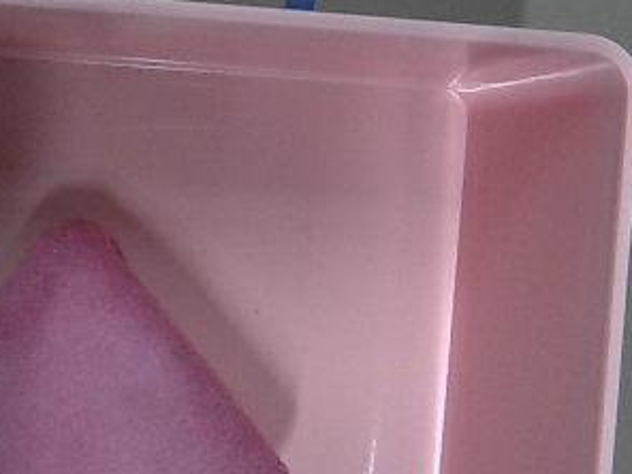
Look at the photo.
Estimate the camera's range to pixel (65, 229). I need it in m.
0.31
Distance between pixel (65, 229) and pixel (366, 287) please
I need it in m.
0.10
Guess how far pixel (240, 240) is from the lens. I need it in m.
0.33
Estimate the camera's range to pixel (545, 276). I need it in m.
0.29
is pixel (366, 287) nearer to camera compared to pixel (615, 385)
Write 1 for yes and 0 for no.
0
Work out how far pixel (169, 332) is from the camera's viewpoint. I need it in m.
0.30
